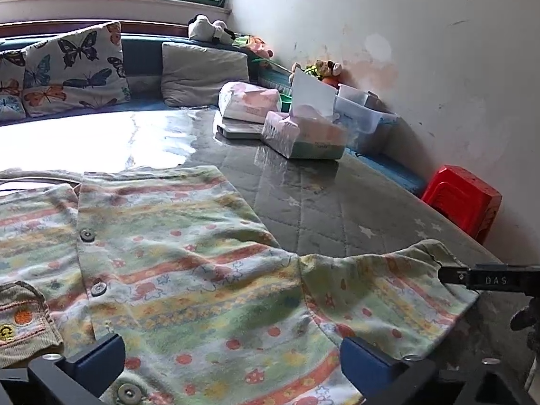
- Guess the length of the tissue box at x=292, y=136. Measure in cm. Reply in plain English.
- Based on the photo, the length of the tissue box at x=292, y=136 is estimated at 14.1 cm.
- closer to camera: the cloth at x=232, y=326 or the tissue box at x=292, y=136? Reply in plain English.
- In this photo, of the cloth at x=232, y=326 and the tissue box at x=292, y=136, the one closer to the camera is the cloth.
